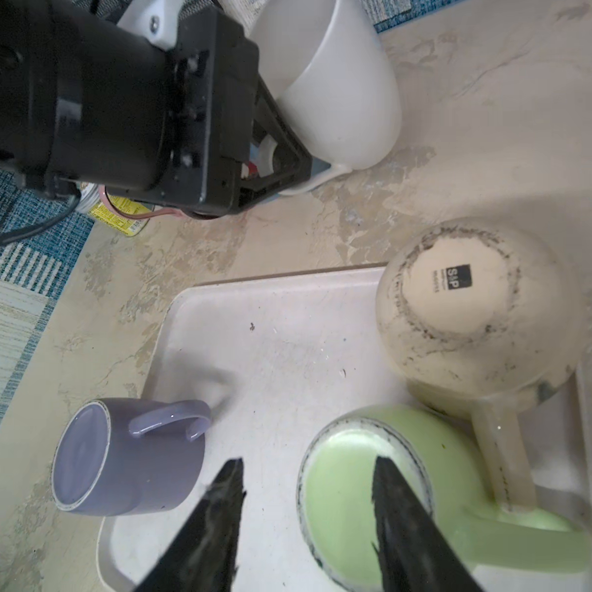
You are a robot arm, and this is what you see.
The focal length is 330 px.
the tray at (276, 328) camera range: 314mm
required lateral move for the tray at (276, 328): Left
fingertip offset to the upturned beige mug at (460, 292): Right by 70mm, up by 20mm, forward by 71mm
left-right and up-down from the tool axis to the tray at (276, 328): Left by 27mm, down by 83mm
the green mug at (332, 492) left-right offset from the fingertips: Right by 11mm
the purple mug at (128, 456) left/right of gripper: Left
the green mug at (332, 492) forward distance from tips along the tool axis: 24mm
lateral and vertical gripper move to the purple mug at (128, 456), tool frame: Left by 133mm, down by 128mm
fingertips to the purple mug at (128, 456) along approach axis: 111mm
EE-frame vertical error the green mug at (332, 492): Down by 40mm
